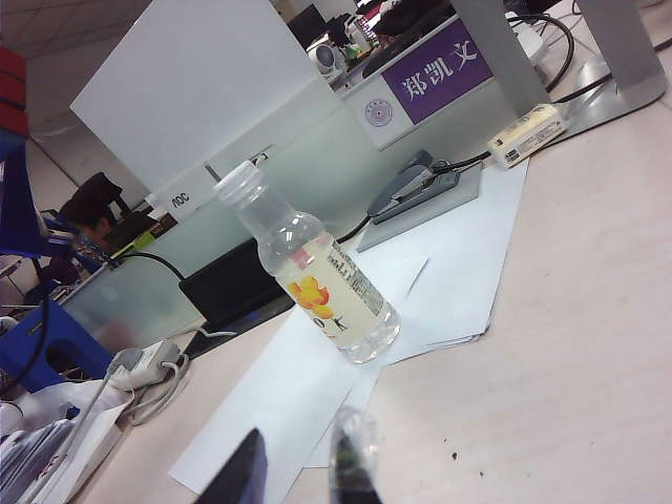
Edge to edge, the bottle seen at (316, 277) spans 0.060 m.
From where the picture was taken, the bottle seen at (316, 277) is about 0.397 m away.
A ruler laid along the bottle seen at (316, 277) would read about 0.203 m.
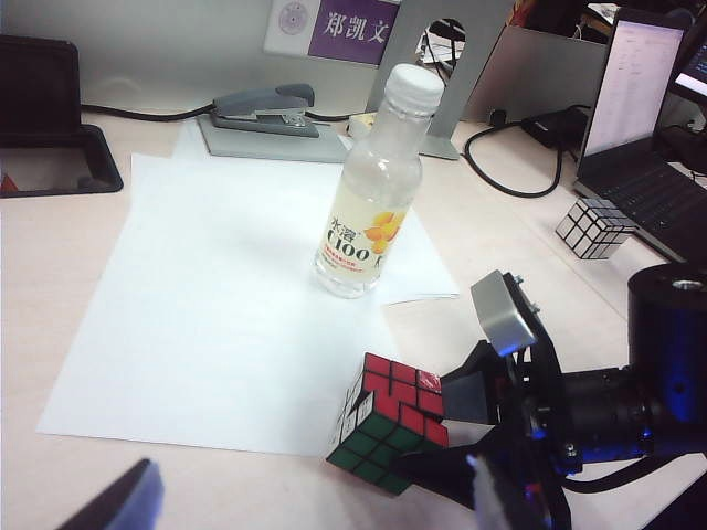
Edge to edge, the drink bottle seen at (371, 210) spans 0.062 m.
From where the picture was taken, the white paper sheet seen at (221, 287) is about 0.424 m away.
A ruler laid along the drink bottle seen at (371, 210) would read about 0.204 m.
